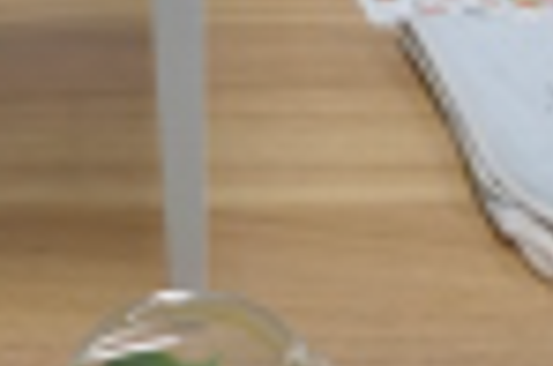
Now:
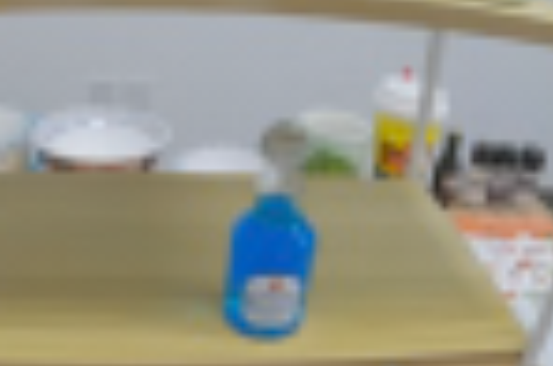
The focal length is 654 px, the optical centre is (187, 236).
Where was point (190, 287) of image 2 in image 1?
out of view
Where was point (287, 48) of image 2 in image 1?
out of view
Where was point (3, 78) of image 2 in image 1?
out of view
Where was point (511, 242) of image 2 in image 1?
out of view
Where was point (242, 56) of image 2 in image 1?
out of view
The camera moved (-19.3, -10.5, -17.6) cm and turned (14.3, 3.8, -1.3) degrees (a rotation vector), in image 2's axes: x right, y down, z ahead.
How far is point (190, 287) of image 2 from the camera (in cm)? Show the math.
In image 1: out of view, so can't triangulate
Depth ≈ 34.7 cm
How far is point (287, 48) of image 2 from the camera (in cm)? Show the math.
In image 1: out of view, so can't triangulate
Depth ≈ 206.4 cm
